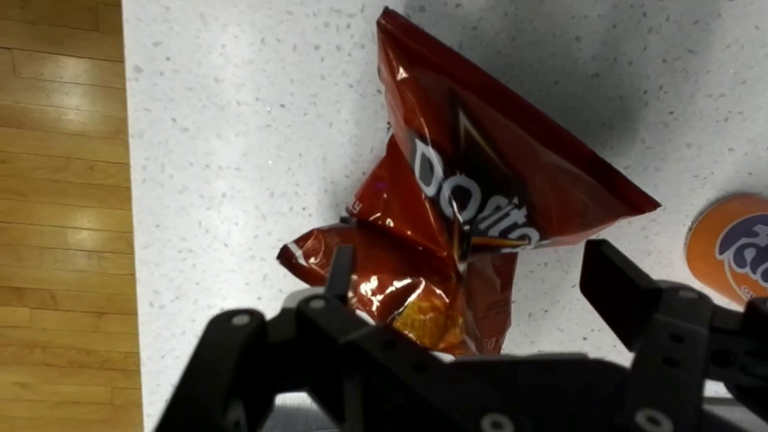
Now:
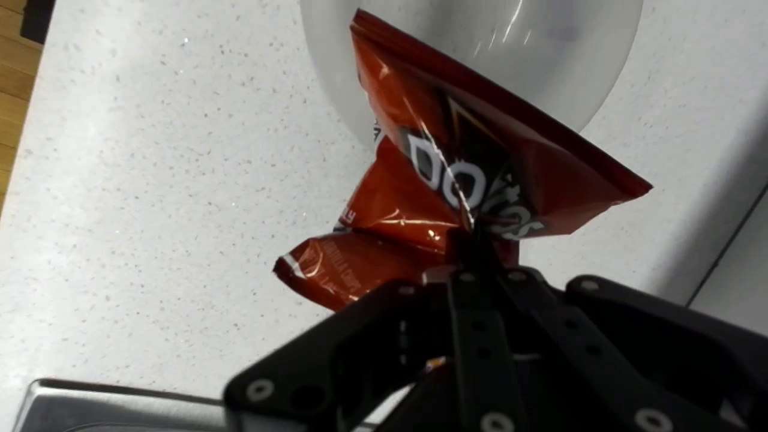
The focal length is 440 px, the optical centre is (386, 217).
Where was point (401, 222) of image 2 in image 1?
moved
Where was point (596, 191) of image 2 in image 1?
moved
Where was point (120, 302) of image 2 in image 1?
hidden
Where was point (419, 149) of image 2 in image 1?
moved
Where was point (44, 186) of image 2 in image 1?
[168, 116]
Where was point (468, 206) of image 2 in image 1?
moved
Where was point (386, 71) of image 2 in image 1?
moved
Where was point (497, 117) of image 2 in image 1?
moved
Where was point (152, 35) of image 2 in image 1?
out of view
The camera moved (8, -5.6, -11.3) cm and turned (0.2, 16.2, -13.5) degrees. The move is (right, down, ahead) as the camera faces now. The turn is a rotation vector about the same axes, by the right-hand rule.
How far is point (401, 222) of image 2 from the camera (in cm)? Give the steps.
In image 1: it moved, so can't triangulate
Depth by eye ~ 17.2 cm
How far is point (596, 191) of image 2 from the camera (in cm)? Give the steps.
In image 1: it moved, so can't triangulate
Depth by eye ~ 15.0 cm
